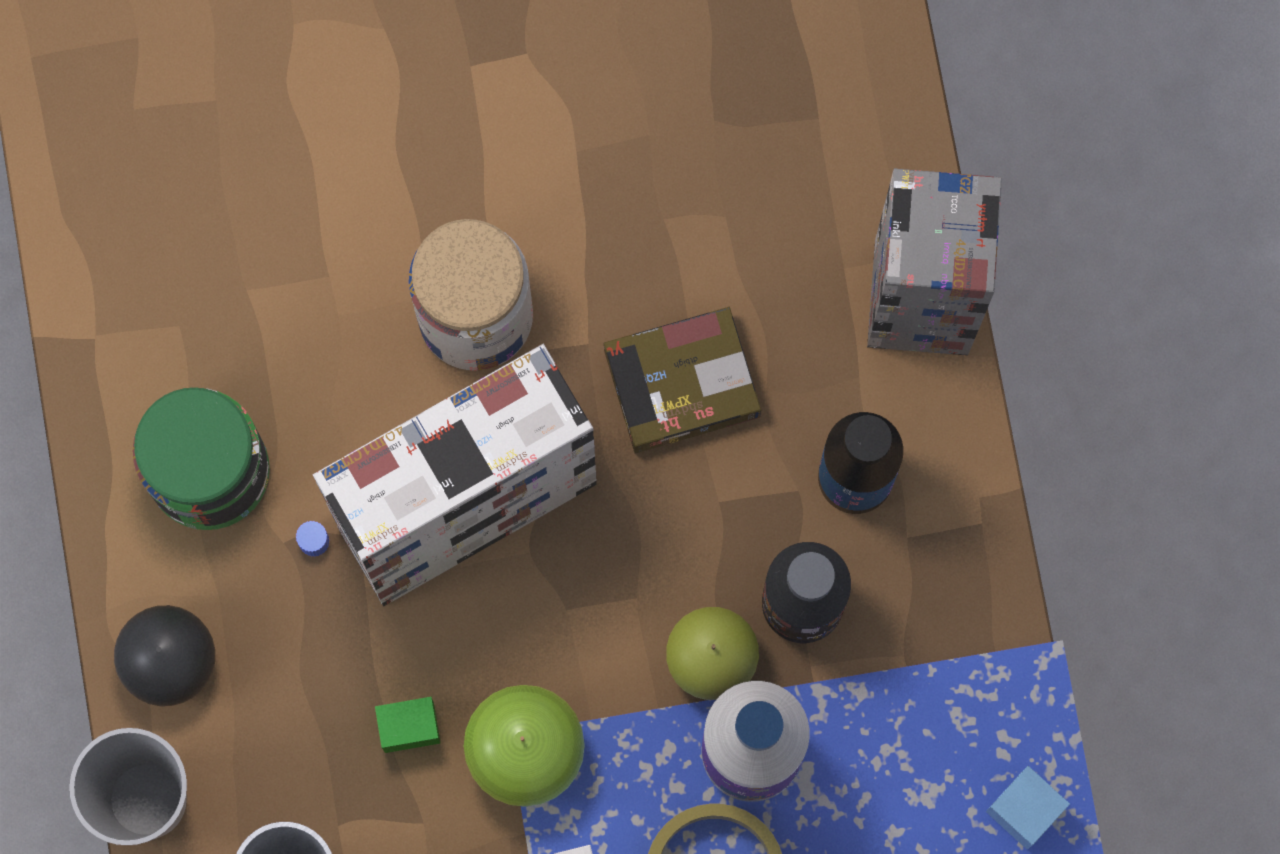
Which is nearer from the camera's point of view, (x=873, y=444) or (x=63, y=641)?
(x=873, y=444)

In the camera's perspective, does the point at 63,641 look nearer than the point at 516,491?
No

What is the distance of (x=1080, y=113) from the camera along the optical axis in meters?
3.534

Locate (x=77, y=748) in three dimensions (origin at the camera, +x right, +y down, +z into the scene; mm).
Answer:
(-498, 285, 3426)

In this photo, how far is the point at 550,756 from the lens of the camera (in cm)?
250.6

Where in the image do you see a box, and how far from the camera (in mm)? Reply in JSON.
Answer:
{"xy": [934, 261], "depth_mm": 2437}

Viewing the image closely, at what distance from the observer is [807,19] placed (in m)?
2.672

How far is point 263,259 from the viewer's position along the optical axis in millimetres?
2640

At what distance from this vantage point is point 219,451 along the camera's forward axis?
8.245ft

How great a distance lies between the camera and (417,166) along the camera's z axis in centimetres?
265.2

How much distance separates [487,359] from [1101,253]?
106.3 centimetres

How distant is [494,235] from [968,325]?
316 mm

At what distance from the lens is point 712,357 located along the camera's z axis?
8.526 feet

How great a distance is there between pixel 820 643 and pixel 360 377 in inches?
14.16

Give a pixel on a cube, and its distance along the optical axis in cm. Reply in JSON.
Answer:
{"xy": [1027, 807], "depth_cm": 253.2}

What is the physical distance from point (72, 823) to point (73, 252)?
0.912 m

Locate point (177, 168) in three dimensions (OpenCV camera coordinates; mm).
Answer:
(-317, -177, 2652)

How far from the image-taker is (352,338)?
8.629ft
